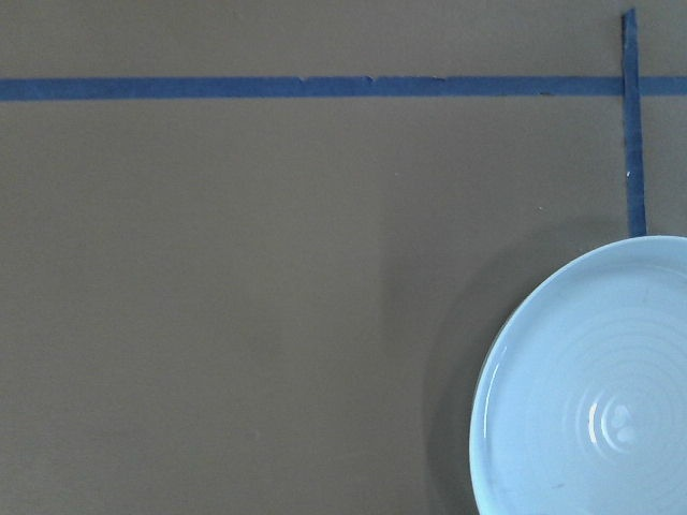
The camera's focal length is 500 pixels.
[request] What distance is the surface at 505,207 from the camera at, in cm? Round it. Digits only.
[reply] 24
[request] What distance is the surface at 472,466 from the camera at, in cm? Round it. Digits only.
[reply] 23
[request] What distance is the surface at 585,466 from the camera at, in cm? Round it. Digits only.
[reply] 24
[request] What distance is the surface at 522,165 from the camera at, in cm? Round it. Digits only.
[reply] 25
